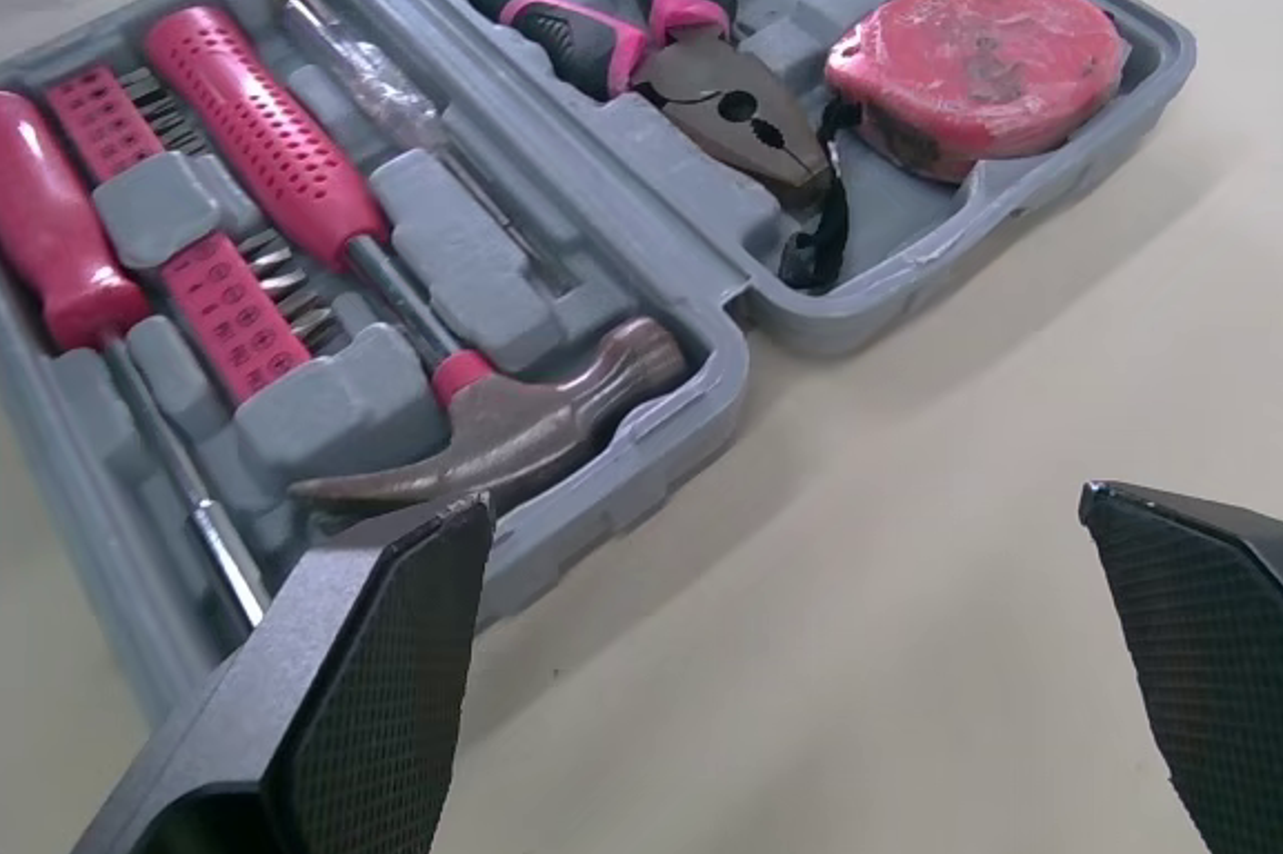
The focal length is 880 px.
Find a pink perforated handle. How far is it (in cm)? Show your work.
Location: (292, 165)
Endpoints: (232, 163), (300, 109)
Apparent size = √((300 - 232)² + (163 - 109)²) = 87 px
Real size ≈ 2.1 cm
Distance = focal length × real size / apparent size = 880 × 2.1 / 87 = 21.2 cm
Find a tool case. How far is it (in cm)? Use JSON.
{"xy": [663, 236], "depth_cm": 18.3}
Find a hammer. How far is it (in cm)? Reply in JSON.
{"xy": [519, 437], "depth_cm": 16.3}
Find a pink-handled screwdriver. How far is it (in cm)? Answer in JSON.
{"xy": [45, 225], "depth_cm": 18.9}
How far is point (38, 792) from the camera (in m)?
0.146
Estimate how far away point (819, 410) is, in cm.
18.0
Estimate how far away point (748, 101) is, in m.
0.205
